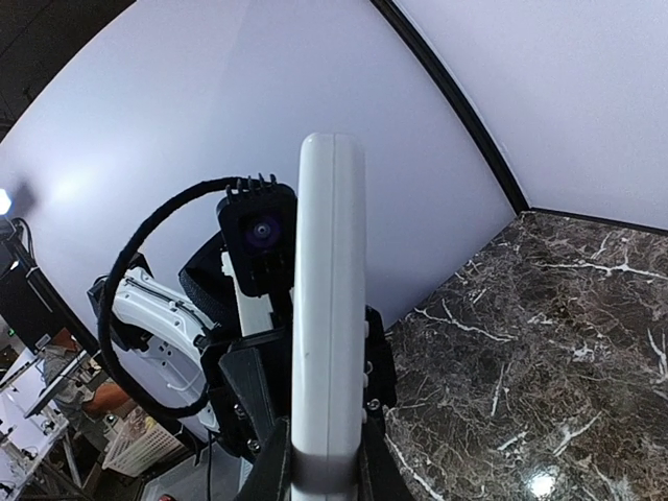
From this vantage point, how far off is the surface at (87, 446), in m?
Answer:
2.780 m, roughly.
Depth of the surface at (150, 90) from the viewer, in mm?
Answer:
It's 638 mm away.
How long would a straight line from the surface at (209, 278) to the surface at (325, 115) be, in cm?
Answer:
Somewhere around 55.1 cm.
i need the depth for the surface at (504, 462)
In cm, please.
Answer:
I'd say 32.3 cm.
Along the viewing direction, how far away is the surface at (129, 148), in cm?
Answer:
Around 65.4 cm.
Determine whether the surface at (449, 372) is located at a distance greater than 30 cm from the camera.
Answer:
Yes
